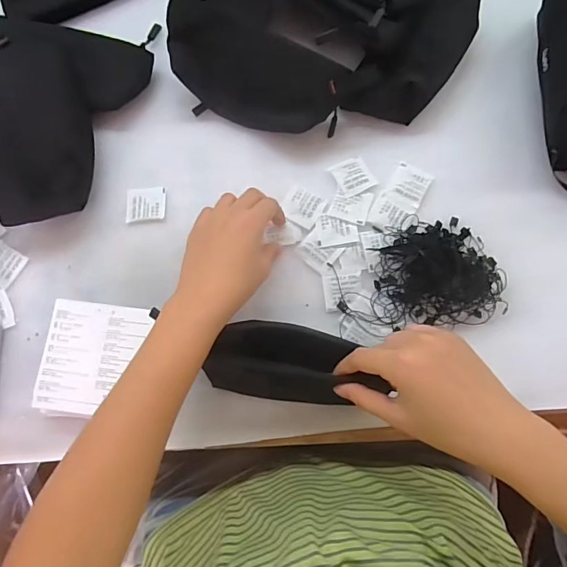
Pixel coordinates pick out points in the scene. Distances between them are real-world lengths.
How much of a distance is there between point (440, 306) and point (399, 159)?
0.167 m

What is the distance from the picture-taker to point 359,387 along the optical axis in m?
0.334

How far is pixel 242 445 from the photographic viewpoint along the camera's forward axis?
0.414m

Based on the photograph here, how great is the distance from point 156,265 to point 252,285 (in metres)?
0.139

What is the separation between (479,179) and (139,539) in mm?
520

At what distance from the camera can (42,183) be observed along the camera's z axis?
16.93 inches

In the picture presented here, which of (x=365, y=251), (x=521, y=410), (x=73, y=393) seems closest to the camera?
(x=521, y=410)

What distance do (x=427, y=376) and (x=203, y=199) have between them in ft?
0.957

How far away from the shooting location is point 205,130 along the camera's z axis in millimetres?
480

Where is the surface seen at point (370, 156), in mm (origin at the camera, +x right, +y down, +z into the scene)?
(94, -137, 471)

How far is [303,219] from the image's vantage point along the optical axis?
0.452 m

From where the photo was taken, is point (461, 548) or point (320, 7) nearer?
point (461, 548)

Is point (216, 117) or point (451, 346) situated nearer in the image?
point (451, 346)

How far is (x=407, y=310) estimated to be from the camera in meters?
0.416

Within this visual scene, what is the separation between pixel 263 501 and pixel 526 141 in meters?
0.455

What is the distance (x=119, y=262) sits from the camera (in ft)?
1.489

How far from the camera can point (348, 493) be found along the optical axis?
1.268 ft

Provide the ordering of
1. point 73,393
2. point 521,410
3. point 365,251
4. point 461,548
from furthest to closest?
point 365,251 → point 73,393 → point 461,548 → point 521,410

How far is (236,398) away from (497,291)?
0.880ft

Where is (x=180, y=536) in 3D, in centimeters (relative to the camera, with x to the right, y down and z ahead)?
(-10.1, 24.8, 42.0)

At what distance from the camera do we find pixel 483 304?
0.414 metres

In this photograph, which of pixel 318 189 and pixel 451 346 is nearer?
pixel 451 346

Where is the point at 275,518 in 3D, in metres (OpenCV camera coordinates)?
(-0.007, 0.203, 0.371)
